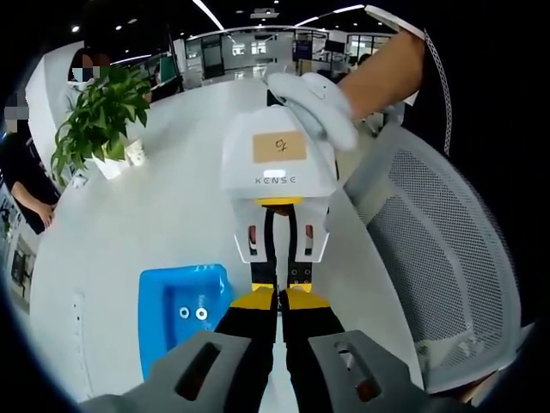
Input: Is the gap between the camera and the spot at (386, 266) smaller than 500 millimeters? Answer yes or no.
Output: yes
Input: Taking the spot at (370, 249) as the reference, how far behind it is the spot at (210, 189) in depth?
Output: about 91 millimeters
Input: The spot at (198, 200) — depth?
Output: about 324 millimeters
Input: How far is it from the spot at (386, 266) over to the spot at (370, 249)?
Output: about 53 millimeters
